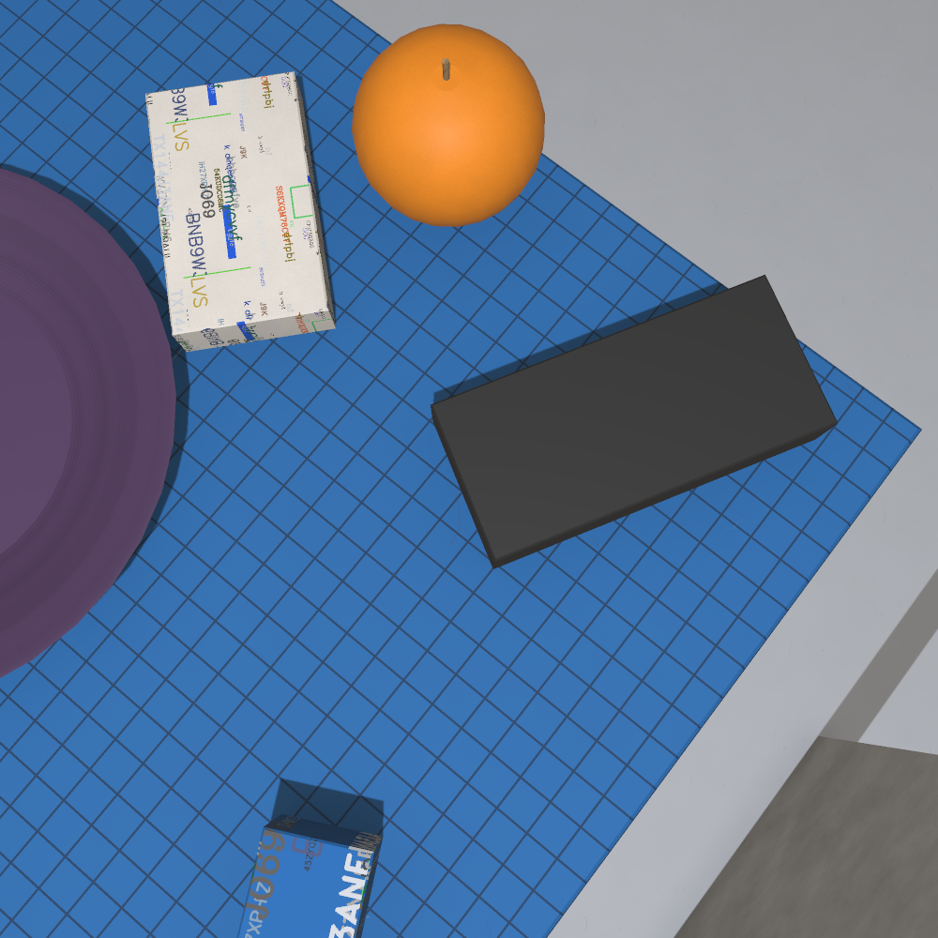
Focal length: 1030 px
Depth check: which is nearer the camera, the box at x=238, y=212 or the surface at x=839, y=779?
box at x=238, y=212
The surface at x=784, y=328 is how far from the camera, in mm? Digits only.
404
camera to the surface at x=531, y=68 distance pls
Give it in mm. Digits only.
1397
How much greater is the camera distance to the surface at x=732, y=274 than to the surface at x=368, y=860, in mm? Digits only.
980
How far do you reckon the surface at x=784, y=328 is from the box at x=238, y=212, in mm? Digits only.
224
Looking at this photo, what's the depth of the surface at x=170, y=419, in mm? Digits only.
403
